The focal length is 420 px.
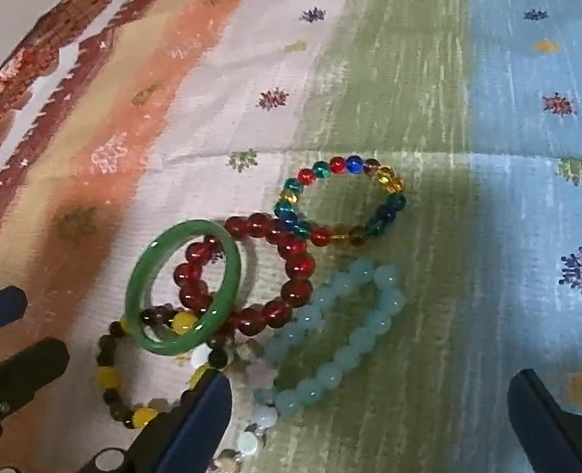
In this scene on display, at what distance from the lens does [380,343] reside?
0.17 m

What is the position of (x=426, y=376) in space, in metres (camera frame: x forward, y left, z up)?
(0.160, -0.056, -0.059)

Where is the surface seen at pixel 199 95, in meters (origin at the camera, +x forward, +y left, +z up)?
(0.314, 0.076, 0.112)

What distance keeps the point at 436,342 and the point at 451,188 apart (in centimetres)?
8.2

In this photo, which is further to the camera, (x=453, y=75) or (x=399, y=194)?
(x=453, y=75)

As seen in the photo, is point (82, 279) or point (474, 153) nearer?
point (474, 153)

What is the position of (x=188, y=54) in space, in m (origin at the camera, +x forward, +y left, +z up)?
(0.360, 0.103, 0.172)

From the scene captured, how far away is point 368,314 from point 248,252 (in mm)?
75

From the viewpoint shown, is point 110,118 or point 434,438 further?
point 110,118

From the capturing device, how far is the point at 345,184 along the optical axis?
8.81 inches

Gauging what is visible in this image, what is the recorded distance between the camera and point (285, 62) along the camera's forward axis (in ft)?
0.99

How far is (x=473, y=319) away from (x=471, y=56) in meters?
0.19

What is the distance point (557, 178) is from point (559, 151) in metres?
0.02

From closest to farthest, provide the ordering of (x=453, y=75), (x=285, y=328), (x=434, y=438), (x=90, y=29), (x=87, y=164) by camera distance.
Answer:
(x=434, y=438)
(x=285, y=328)
(x=453, y=75)
(x=87, y=164)
(x=90, y=29)

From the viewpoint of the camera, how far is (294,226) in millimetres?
207

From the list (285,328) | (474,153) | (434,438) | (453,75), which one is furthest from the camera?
(453,75)

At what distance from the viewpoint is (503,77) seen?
0.766 feet

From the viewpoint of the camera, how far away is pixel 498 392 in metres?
0.14

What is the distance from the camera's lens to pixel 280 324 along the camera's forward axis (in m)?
0.19

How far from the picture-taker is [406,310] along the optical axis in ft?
0.58

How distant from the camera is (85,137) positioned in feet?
1.15

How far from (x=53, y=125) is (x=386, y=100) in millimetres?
363

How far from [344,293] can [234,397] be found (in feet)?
0.24
